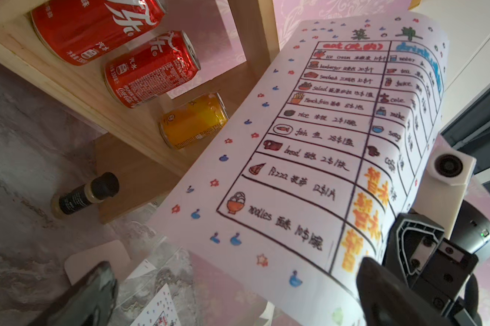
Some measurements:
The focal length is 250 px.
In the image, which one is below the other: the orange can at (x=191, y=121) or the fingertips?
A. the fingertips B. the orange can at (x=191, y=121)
A
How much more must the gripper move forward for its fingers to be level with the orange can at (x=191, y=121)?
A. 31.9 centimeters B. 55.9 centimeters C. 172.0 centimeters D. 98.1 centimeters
A
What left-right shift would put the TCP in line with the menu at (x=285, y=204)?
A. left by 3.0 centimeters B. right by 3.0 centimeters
B
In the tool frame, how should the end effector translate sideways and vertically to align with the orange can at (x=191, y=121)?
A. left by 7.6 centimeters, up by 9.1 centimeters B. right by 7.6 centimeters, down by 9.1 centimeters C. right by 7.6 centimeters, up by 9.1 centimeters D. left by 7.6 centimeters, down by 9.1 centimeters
D
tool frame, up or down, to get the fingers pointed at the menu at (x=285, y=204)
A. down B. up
A
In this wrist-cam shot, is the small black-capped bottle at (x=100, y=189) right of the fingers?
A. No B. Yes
A
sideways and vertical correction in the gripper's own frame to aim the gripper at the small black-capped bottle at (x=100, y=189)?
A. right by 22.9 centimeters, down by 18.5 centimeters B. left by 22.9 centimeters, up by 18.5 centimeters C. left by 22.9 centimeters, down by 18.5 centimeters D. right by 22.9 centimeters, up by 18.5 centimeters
C
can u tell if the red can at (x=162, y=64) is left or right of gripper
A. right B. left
B
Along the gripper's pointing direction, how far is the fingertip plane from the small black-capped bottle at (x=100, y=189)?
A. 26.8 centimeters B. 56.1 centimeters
A
